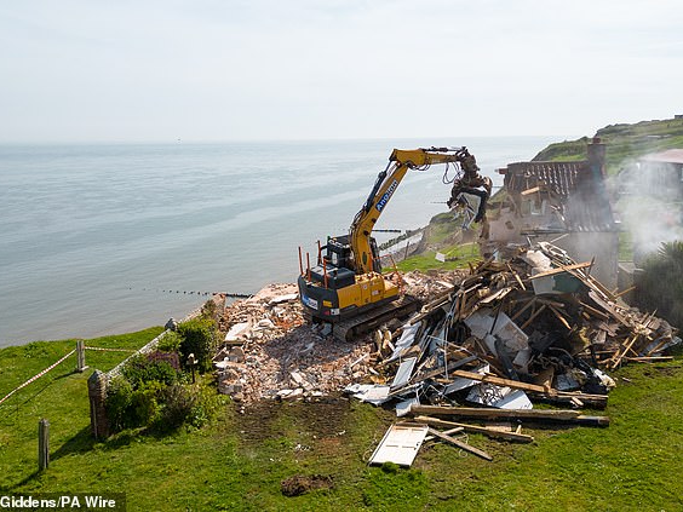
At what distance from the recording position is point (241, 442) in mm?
13334

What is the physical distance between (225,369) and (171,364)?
219 cm

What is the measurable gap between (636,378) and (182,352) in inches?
542

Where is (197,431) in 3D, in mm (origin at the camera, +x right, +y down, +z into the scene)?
(-3715, 4543, 13934)

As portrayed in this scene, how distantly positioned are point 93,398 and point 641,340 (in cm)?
1643

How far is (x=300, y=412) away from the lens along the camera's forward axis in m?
14.9

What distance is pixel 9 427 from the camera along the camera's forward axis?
14.4 meters

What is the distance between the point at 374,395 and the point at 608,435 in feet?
19.4

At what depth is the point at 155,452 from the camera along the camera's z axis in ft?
42.0

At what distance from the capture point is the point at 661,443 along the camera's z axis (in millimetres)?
12381

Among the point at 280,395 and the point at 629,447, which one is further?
the point at 280,395

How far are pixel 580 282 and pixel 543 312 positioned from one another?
1627mm

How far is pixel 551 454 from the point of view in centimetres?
1219

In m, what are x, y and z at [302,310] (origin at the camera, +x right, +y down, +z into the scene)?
(-1.62, 2.24, 22.20)

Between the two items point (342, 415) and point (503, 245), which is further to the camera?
point (503, 245)

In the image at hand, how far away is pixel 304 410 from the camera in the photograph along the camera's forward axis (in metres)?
15.0

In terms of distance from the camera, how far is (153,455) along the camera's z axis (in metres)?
12.6

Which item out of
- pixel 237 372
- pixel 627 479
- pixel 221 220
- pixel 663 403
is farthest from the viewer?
pixel 221 220

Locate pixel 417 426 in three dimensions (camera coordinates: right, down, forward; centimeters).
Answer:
(187, 423, 1342)

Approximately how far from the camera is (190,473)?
1188 cm

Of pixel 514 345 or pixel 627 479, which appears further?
pixel 514 345

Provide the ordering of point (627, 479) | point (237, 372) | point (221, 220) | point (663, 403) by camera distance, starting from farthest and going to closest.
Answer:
1. point (221, 220)
2. point (237, 372)
3. point (663, 403)
4. point (627, 479)

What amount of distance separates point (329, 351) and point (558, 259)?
878cm
